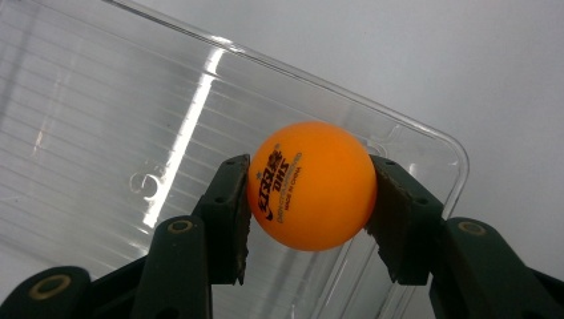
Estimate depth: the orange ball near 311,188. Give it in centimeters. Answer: 7.2 cm.
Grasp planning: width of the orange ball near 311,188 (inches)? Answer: 1.4 in.
